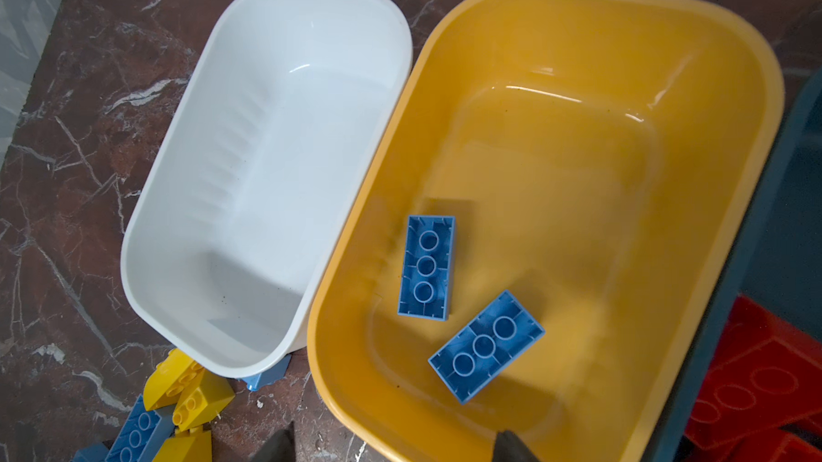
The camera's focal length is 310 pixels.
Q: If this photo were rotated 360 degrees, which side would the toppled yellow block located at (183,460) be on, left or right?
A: Left.
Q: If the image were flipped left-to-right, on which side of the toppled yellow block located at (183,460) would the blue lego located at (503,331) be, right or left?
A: Left.
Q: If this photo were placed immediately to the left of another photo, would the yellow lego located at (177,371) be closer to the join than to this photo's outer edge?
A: No.
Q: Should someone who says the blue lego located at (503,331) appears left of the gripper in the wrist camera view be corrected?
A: Yes.
